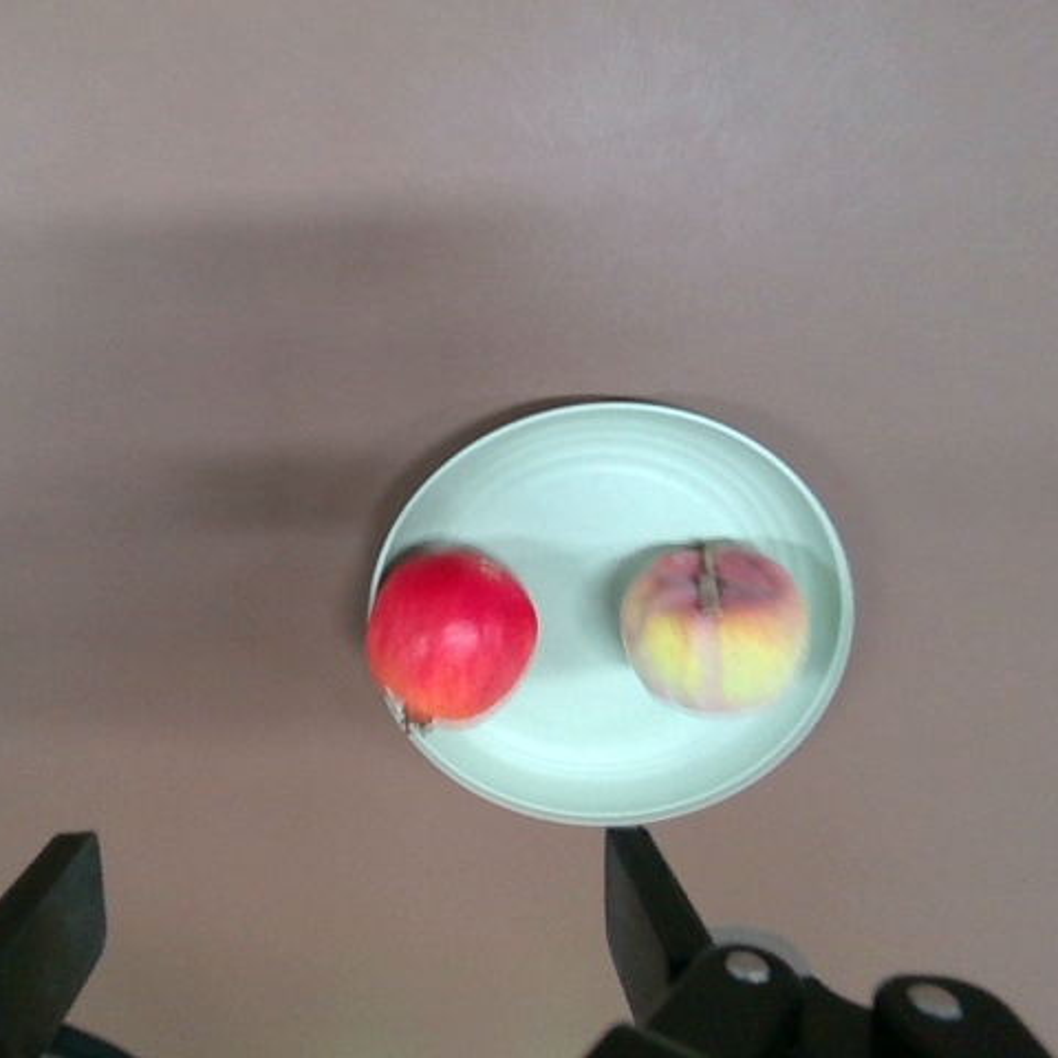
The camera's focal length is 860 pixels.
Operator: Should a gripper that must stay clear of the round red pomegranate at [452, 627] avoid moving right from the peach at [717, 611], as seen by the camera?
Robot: no
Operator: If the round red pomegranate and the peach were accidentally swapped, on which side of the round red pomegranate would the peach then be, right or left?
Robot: left
